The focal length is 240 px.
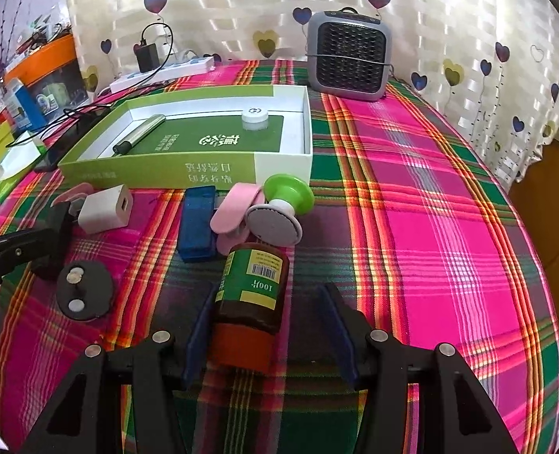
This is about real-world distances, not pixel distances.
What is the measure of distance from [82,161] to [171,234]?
118 millimetres

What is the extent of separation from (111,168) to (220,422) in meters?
0.195

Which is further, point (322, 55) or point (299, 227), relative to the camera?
point (322, 55)

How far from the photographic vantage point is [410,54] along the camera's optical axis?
0.391 m

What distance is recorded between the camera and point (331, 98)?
0.964ft

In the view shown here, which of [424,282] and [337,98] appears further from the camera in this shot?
[337,98]

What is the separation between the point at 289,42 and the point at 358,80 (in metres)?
0.291

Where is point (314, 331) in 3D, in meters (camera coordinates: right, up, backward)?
(0.018, -0.053, -0.114)

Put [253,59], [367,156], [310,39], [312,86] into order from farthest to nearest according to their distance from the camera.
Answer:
1. [253,59]
2. [312,86]
3. [310,39]
4. [367,156]

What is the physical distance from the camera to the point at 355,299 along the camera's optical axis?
0.124m

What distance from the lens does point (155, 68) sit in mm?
415

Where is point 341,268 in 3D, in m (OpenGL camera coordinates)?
(0.037, -0.024, -0.137)

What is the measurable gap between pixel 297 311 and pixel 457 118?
0.712 m

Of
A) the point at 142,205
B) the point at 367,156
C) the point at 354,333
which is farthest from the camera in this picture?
the point at 367,156

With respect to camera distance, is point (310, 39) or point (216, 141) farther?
point (310, 39)

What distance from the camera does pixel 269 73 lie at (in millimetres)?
393

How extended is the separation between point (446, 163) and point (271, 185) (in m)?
0.207

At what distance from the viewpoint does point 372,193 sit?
6.97 inches

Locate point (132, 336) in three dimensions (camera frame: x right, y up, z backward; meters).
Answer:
(-0.080, -0.061, -0.106)

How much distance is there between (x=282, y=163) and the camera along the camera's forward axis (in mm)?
152

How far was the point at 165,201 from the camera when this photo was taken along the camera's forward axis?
6.70 inches

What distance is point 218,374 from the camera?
0.098 metres

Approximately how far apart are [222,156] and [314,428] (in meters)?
0.163
